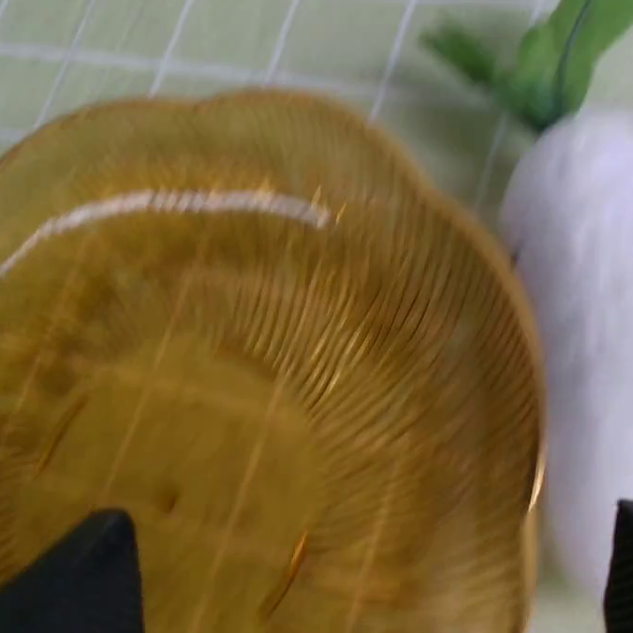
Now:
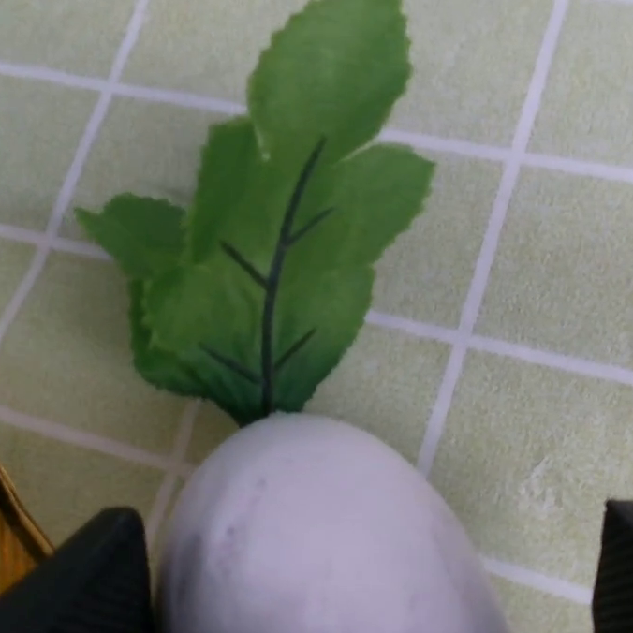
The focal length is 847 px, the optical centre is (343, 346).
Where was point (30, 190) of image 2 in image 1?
[367, 60]
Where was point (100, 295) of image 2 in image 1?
[420, 110]
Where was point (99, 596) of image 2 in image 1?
on the gripper
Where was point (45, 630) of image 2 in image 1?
on the gripper
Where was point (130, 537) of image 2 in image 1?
on the gripper
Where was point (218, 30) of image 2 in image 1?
out of view
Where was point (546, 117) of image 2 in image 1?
out of view
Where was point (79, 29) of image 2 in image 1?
out of view
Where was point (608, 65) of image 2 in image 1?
out of view
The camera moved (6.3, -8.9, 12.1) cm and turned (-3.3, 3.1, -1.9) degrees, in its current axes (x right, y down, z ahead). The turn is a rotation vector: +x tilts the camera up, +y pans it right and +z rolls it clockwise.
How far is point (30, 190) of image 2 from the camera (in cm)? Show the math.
Match in image 1: (367, 60)
Lens distortion: small
With the camera's turn undone = (367, 60) rotated by (3.3, -3.1, 1.9) degrees = (332, 5)
Shift in x = 332 - 30 = 302 px
Pixels from centre = 332 - 343 = -11 px
Depth = (focal length × move right - pixels from centre × move ahead) / shift = (847 × 6.3 - (-11) × 12.1) / 302 = (5336.1 - (-133.1)) / 302 = 5469.2 / 302 = 18.1 cm
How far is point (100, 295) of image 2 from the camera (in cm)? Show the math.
Match in image 1: (420, 110)
Lens distortion: small
With the camera's turn undone = (420, 110) rotated by (3.3, -3.1, 1.9) degrees = (384, 59)
Shift in x = 384 - 100 = 284 px
Pixels from centre = 384 - 343 = 41 px
Depth = (focal length × move right - pixels from centre × move ahead) / shift = (847 × 6.3 - 41 × 12.1) / 284 = (5336.1 - 496.1) / 284 = 4840 / 284 = 17.0 cm
